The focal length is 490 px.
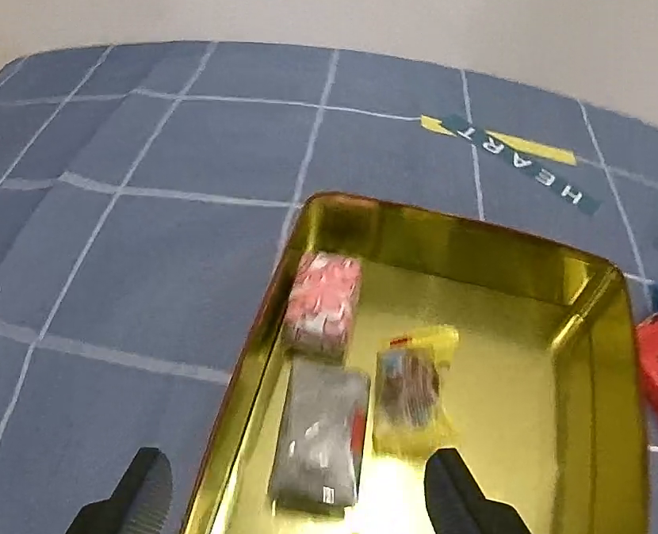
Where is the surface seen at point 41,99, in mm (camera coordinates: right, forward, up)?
(-278, 405, 176)

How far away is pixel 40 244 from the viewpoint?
27.9cm

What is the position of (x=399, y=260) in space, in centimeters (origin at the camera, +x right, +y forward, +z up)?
(3.9, 26.9, 0.4)

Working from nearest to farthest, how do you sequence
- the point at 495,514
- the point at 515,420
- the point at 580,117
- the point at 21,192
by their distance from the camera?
the point at 495,514
the point at 515,420
the point at 21,192
the point at 580,117

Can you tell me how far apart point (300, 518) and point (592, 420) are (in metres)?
0.159

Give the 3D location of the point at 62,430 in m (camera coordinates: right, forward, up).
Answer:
(-0.132, 0.206, -0.078)

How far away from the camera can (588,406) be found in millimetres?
228

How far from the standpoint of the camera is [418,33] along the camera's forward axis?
1.420 feet

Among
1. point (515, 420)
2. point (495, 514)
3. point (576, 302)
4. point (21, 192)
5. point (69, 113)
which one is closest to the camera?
point (495, 514)

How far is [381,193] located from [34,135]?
0.303m

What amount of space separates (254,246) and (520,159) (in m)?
0.221

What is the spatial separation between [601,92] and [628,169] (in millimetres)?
108

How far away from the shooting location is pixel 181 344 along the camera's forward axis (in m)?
0.242

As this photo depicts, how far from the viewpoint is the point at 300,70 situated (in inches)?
16.75

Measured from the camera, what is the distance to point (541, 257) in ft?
0.791

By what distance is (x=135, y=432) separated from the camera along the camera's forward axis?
210mm

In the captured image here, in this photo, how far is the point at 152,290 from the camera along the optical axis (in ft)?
0.863

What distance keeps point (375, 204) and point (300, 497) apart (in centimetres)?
14.3

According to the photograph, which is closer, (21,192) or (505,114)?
(21,192)

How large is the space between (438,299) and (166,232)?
0.167 meters

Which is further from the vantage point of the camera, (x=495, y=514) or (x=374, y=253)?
(x=374, y=253)

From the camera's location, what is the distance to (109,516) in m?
0.075

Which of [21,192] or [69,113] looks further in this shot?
[69,113]
